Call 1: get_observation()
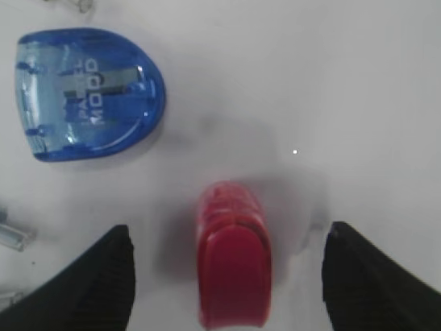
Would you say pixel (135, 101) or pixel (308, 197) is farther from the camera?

pixel (308, 197)

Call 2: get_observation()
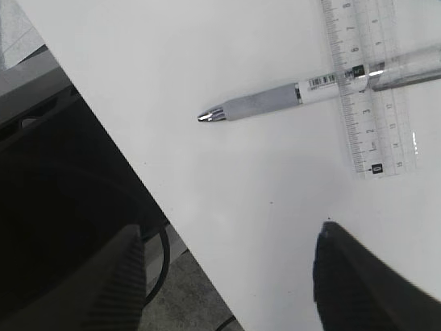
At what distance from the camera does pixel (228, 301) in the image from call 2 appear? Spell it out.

twenty-six centimetres

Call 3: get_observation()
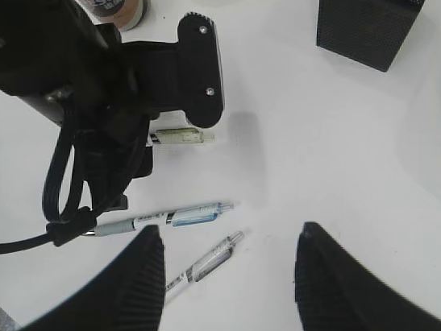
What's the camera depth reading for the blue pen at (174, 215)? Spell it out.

thirty-eight centimetres

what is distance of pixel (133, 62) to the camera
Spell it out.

twenty-four centimetres

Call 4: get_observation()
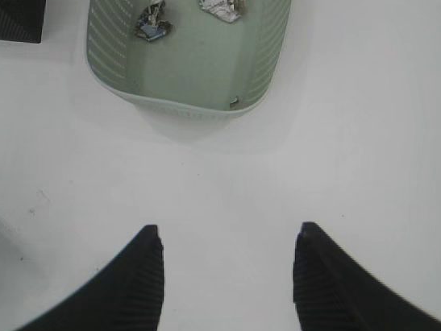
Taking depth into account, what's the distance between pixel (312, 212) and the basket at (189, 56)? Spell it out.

twenty centimetres

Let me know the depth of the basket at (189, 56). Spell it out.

forty centimetres

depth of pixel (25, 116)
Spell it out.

thirty-nine centimetres

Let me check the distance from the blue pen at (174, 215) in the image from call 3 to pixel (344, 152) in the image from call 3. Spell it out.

seventeen centimetres

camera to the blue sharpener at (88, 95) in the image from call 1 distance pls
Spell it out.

eleven centimetres

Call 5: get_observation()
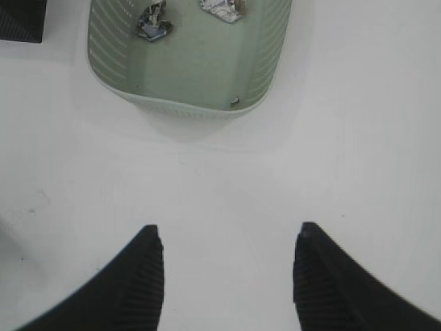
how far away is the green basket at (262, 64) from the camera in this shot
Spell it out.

thirty-eight centimetres

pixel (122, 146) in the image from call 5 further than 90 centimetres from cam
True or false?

false

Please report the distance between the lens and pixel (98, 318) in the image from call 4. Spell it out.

seven centimetres

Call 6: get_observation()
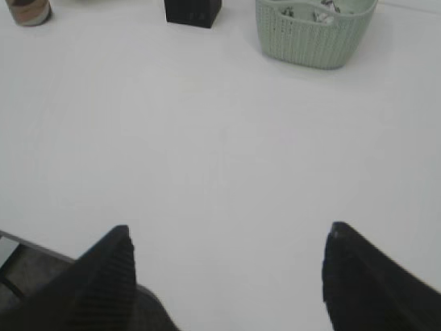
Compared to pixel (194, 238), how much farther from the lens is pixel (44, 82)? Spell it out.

fourteen centimetres

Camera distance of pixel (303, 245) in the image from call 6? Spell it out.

thirty-seven centimetres

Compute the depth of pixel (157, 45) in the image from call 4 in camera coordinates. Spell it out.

forty centimetres

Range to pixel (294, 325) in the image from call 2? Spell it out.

twenty-five centimetres

